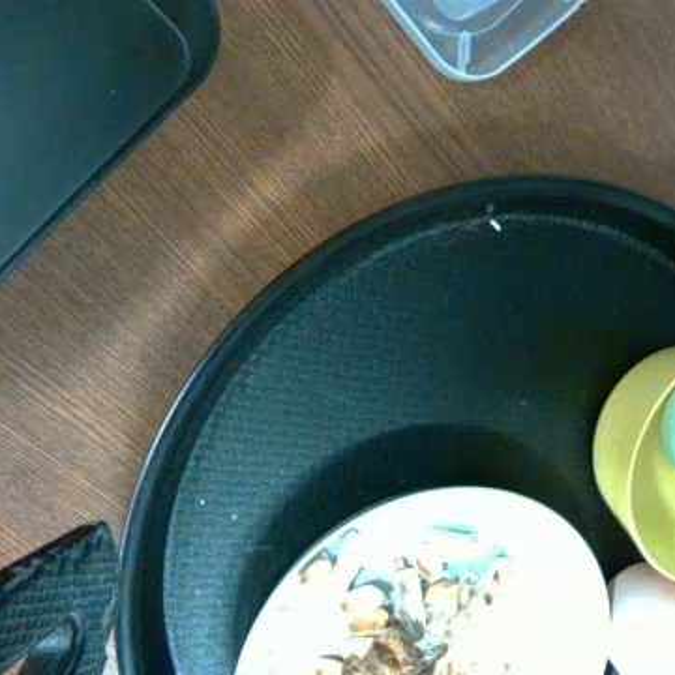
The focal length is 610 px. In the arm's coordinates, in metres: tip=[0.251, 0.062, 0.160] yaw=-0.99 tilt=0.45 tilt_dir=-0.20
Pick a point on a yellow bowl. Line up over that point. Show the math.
Yellow bowl: pixel (670, 514)
Where the gripper would land: (286, 361)
Offset right in the image ≈ 0.185 m
Offset up in the image ≈ -0.082 m
Image right, in the arm's axes = (cos(yaw), sin(yaw)) = (cos(-0.99), sin(-0.99)) = (0.549, -0.836)
Image up, in the arm's axes = (-sin(yaw), cos(yaw)) = (0.836, 0.549)
Move = offset right × image right + offset up × image up = 0.185 × (0.549, -0.836) + (-0.082) × (0.836, 0.549) = (0.033, -0.200) m
New position = tip + move = (0.251, 0.062) + (0.033, -0.200) = (0.284, -0.138) m
Distance to move = √(0.033² + (-0.200)²) = 0.203 m
Lined up before the move (within 0.02 m)? 0.203 ≥ 0.02, so no
